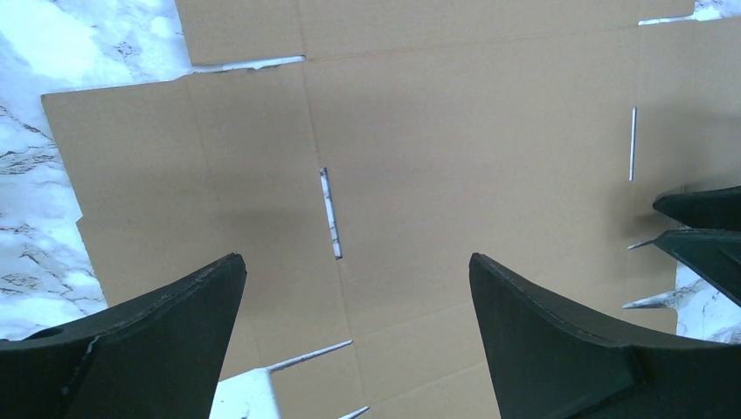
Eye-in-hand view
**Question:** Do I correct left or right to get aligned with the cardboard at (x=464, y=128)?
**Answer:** right

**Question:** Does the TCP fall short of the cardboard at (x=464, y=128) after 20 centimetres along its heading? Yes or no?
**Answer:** no

